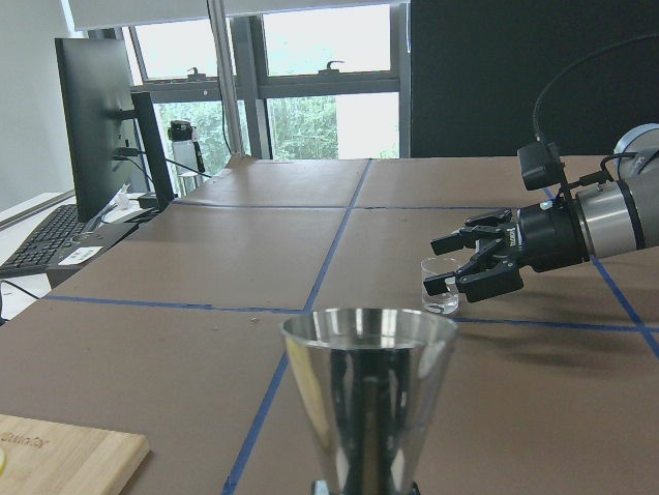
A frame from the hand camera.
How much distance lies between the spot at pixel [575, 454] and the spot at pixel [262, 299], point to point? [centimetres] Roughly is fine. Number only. 41
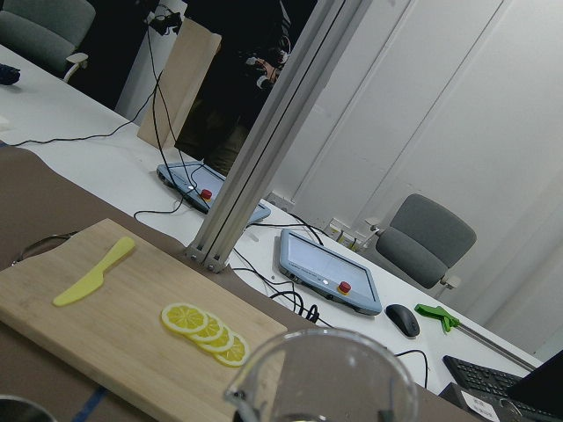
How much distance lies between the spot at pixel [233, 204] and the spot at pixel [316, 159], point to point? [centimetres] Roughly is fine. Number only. 195
